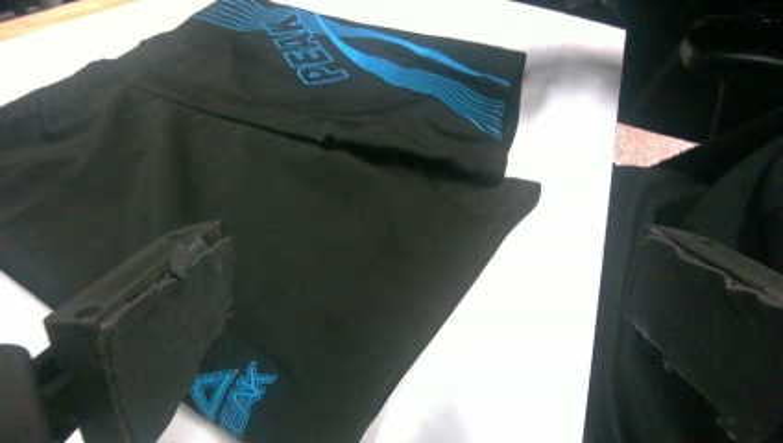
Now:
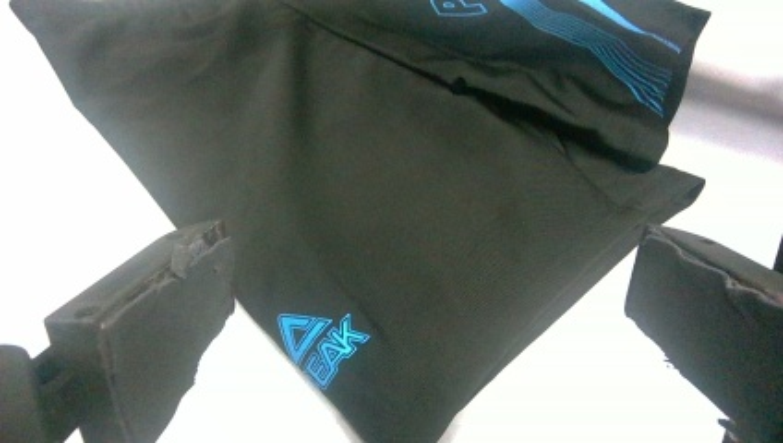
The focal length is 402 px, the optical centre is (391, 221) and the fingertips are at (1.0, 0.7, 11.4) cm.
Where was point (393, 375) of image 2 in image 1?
[302, 405]
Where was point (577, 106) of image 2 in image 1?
[431, 142]
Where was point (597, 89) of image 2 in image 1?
[446, 126]
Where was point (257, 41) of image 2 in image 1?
[135, 132]
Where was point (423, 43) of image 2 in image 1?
[294, 110]
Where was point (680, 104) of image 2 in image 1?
[517, 127]
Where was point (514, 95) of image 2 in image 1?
[378, 142]
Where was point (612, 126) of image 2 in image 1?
[463, 154]
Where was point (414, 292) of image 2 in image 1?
[313, 327]
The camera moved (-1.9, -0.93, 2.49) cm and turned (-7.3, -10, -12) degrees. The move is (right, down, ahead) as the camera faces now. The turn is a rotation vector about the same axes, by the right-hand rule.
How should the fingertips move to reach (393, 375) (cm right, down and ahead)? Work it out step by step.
Match in image 1: (302, 405)
Lens distortion: small
Corrected for the turn = (302, 405) rotated by (7.3, 10, 12) degrees = (347, 329)
Parallax in x = 347 - 393 = -46 px
Pixels from centre = 347 - 391 = -44 px
Depth = (focal length · move right - pixels from centre · move ahead) / parallax = (402 · (-1.9) - (-44) · 2.49) / (-46) = (-763.8 - (-109.56)) / (-46) = -654.24 / (-46) = 14.2 cm
Right of the camera = (x - centre x) · depth / focal length = (393 - 391) · 14.2 / 402 = 0.1 cm
Down from the camera = (y - centre y) · depth / focal length = (375 - 221) · 14.2 / 402 = 5.4 cm
From the fingertips = (right, down, depth) - fingertips = (0.1, 5.4, 14.2) - (1.0, 0.7, 11.4) = (-0.9, 4.7, 2.8) cm
If I closed now, would that point be between the fingertips? no
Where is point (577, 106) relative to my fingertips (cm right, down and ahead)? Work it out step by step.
Match in image 1: (431, 142)
Lens distortion: small
Corrected for the turn = (431, 142) rotated by (7.3, 10, 12) degrees = (529, 102)
Parallax in x = 529 - 577 = -48 px
Pixels from centre = 529 - 391 = 138 px
Depth = (focal length · move right - pixels from centre · move ahead) / parallax = (402 · (-1.9) - 138 · 2.49) / (-48) = (-763.8 - 343.62) / (-48) = -1107.42 / (-48) = 23.1 cm
Right of the camera = (x - centre x) · depth / focal length = (577 - 391) · 23.1 / 402 = 10.7 cm
Down from the camera = (y - centre y) · depth / focal length = (106 - 221) · 23.1 / 402 = -6.6 cm
From the fingertips = (right, down, depth) - fingertips = (10.7, -6.6, 23.1) - (1.0, 0.7, 11.4) = (9.7, -7.3, 11.7) cm
If I closed now, would that point be between the fingertips? no
